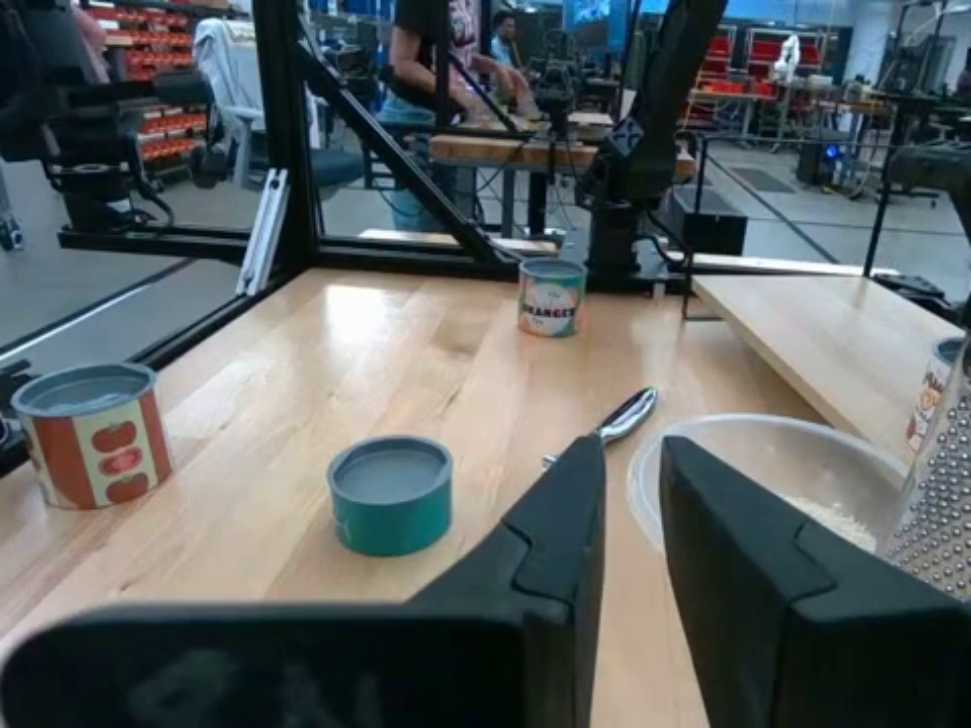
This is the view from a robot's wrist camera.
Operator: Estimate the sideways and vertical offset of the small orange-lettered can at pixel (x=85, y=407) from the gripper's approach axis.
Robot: Left: 26.7 cm, down: 8.5 cm.
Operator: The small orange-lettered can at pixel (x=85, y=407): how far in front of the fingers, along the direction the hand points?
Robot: About 21.2 cm.
